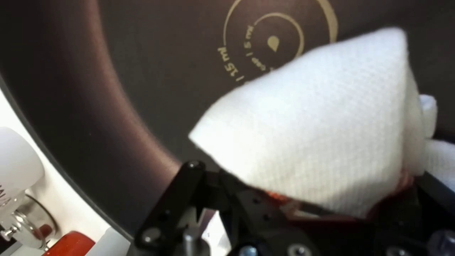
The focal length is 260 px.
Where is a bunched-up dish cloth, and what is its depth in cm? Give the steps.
Position in the image: (320, 124)
Endpoints: (242, 181), (418, 93)
Size in pixels = √((418 - 242)² + (181 - 93)²) = 197 px
True size ≈ 8.4 cm
Depth = focal length × true size / size in pixels = 260 × 8.4 / 197 = 11.1 cm
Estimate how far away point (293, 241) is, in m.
0.08
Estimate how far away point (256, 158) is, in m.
0.12
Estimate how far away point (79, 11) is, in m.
0.19
